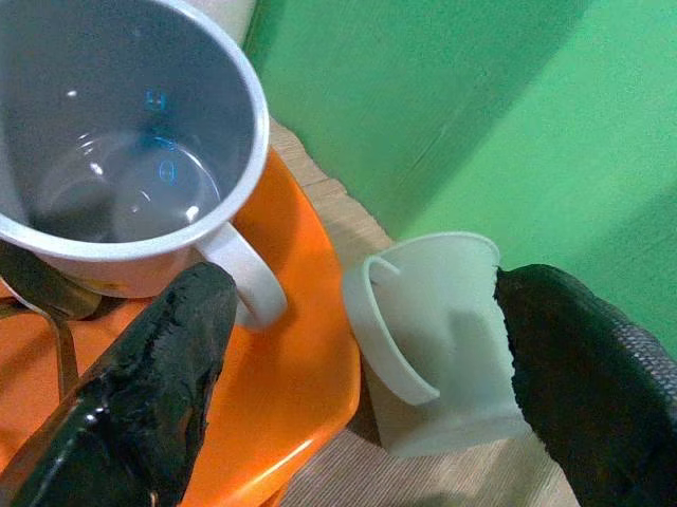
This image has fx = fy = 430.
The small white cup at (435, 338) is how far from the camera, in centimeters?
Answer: 15.6 cm, roughly.
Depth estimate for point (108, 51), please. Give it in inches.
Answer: About 4.9 in.
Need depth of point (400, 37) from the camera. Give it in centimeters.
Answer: Depth: 23.3 cm.
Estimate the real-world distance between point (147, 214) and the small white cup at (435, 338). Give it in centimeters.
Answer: They're about 11.4 cm apart.
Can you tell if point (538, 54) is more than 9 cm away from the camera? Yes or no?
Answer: yes
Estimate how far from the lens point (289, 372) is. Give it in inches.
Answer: About 5.8 in.
